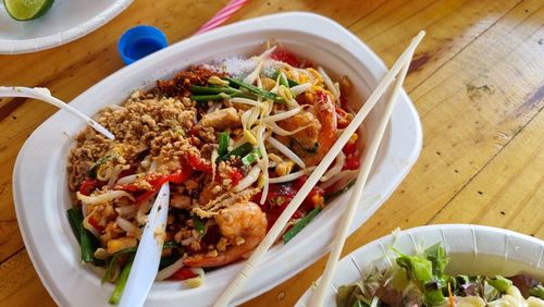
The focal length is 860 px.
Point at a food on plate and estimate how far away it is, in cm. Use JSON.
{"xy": [211, 161], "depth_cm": 49.3}
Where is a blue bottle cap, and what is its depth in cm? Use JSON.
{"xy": [140, 43], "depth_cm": 59.3}
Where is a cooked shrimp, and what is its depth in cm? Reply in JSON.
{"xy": [236, 233], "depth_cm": 47.5}
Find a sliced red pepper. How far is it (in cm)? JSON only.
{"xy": [163, 180], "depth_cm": 48.3}
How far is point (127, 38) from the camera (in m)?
0.591
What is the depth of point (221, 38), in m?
0.542
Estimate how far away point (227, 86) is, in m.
0.532
